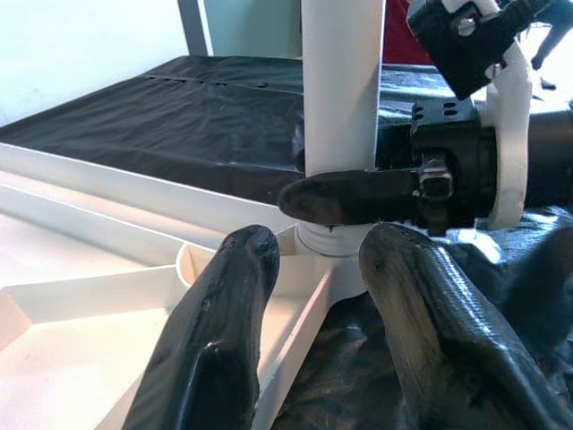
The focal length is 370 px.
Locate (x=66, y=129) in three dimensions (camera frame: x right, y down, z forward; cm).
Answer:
(-32.0, -12.4, 51.5)

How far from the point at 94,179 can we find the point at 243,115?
235 mm

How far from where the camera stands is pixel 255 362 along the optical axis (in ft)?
0.222

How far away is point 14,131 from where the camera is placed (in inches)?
20.66

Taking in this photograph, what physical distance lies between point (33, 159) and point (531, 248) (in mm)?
450

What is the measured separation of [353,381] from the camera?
18.0cm

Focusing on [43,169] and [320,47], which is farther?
[43,169]

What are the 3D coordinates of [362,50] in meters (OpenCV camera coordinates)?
(0.030, -0.070, 0.152)

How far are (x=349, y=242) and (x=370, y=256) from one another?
0.101 metres

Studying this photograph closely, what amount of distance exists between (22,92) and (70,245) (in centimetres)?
40.4

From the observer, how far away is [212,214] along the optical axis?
266 mm

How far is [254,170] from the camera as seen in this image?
1.192 ft

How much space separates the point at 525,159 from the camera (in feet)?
0.465

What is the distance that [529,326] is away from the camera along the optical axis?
7.90 inches

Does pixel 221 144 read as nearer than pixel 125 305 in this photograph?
No

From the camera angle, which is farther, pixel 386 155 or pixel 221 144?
pixel 221 144

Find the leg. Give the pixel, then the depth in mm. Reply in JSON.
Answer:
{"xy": [340, 90], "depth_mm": 160}

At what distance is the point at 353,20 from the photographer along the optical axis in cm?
14.5
